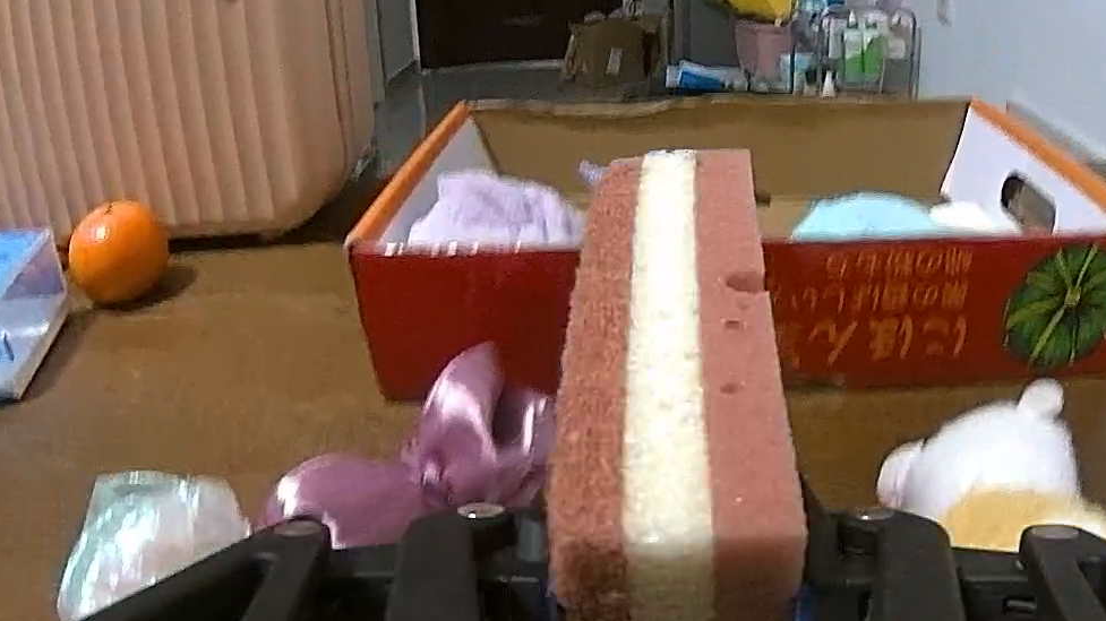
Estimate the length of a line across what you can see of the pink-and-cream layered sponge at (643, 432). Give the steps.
True size ≈ 3.1 cm
Opposite edges: (554, 439), (792, 423)
Size in the image = sqrt((792 - 554)^2 + (439 - 423)^2) = 239 px
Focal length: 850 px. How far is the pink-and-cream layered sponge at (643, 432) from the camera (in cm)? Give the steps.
Distance from the camera = focal length * true size / size in the image = 850 * 3.1 / 239 = 11.0 cm
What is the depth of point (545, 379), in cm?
33.0
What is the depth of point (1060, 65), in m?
1.30
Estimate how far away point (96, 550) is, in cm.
17.3
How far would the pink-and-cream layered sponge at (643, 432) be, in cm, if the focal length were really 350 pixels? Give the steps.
Distance from the camera = focal length * true size / size in the image = 350 * 3.1 / 239 = 4.5 cm
